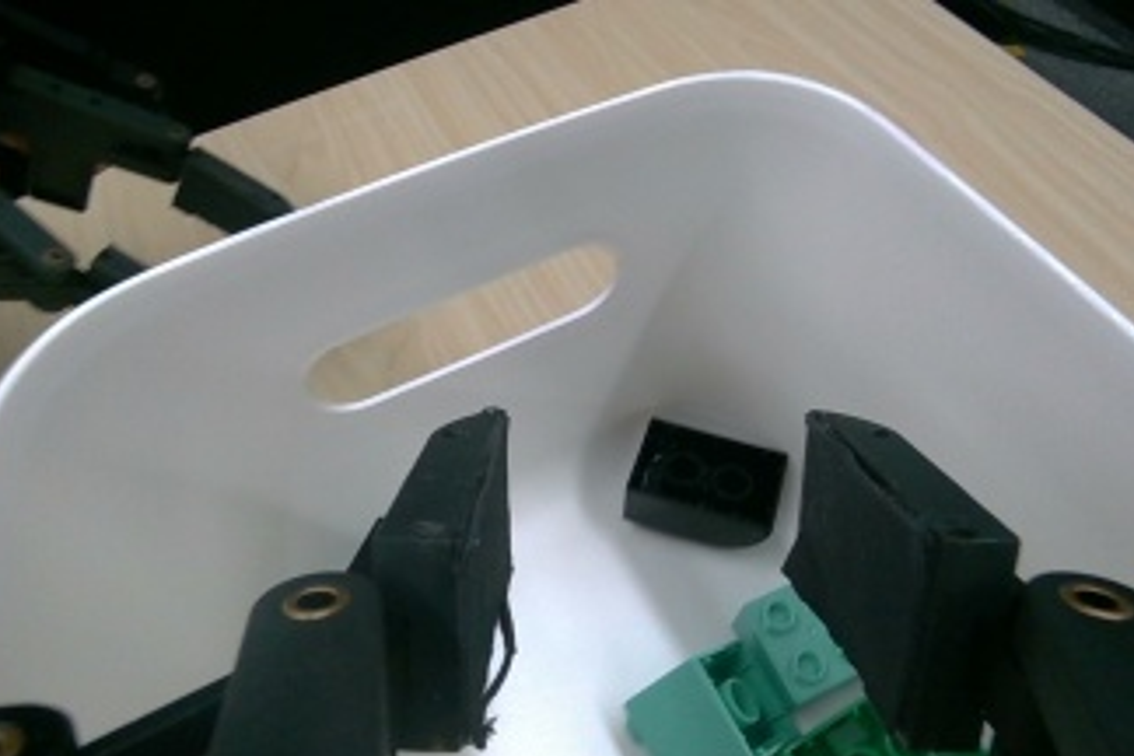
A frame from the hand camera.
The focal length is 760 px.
### Would you mind estimating how wide the black brick at (708, 477) is?
1: 2 inches 2: 4 inches 3: 3 inches 4: 6 inches
1

### For this image, determine the depth of the black brick at (708, 477).
1: 5 inches 2: 2 inches 3: 1 inch 4: 10 inches
4

